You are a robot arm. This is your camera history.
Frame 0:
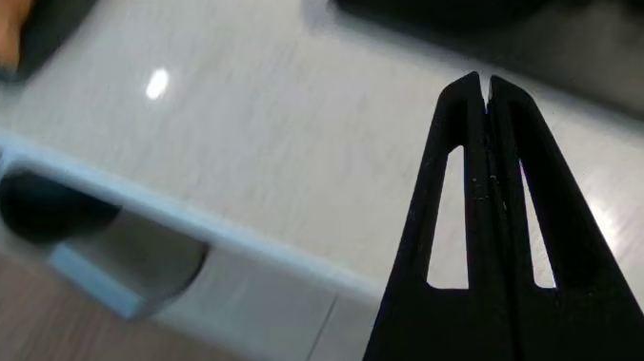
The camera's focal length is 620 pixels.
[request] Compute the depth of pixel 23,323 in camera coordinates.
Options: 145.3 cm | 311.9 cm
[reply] 145.3 cm
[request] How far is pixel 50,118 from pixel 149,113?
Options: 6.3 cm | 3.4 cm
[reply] 6.3 cm
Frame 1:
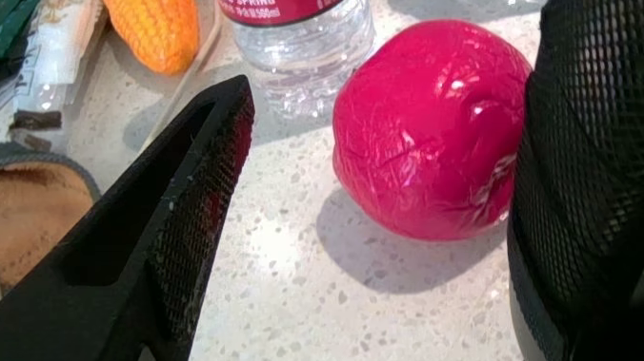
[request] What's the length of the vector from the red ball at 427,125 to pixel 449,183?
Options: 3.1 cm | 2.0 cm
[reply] 2.0 cm
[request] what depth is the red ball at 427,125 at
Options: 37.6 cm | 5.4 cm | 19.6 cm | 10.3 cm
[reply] 19.6 cm
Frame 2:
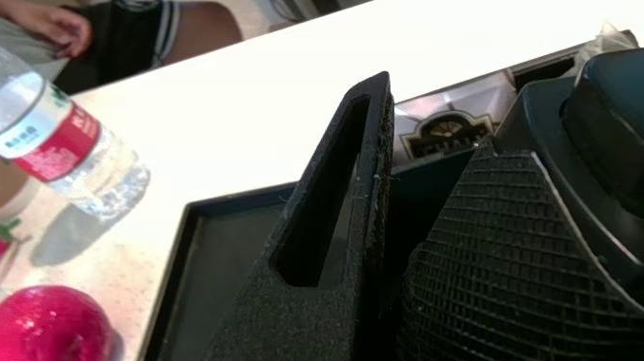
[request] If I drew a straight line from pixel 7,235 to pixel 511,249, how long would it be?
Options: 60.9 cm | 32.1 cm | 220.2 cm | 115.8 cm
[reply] 60.9 cm
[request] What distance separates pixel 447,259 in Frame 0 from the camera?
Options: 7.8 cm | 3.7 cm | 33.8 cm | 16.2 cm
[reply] 33.8 cm
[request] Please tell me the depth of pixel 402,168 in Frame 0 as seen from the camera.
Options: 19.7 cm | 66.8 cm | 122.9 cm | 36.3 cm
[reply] 36.3 cm
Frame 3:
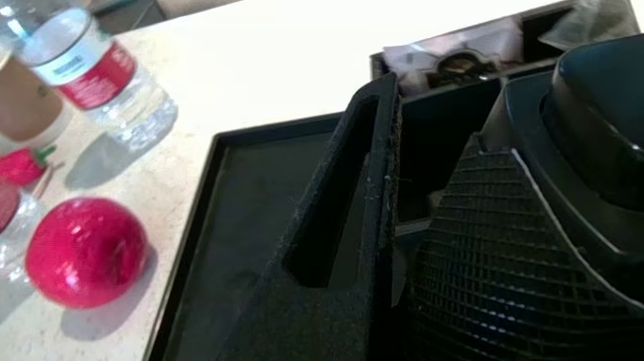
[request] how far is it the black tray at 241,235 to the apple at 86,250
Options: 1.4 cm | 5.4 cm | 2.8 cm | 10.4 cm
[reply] 10.4 cm
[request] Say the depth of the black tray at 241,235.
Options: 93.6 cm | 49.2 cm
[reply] 49.2 cm
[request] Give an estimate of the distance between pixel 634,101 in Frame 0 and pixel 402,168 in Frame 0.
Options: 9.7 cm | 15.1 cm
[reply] 15.1 cm
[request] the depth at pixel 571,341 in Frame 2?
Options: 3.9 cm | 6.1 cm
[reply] 6.1 cm
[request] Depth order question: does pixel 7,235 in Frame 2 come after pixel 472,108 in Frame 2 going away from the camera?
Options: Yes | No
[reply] Yes
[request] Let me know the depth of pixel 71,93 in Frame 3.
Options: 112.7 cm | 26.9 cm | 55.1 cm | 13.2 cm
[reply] 55.1 cm
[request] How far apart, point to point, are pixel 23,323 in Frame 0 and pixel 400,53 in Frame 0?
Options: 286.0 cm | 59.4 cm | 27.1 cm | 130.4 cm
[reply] 130.4 cm
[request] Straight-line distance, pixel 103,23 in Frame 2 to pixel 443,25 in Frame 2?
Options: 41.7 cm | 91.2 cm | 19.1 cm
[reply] 91.2 cm
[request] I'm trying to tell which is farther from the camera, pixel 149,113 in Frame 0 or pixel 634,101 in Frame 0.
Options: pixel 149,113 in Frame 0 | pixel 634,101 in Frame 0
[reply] pixel 149,113 in Frame 0
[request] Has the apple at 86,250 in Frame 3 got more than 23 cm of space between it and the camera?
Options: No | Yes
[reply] Yes
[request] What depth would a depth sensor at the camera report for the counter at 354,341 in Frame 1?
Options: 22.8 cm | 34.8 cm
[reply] 22.8 cm
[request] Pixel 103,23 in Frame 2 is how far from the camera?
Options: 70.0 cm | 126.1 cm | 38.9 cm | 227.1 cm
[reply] 126.1 cm
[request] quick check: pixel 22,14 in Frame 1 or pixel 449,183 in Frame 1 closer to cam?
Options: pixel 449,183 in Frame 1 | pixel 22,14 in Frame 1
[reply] pixel 449,183 in Frame 1
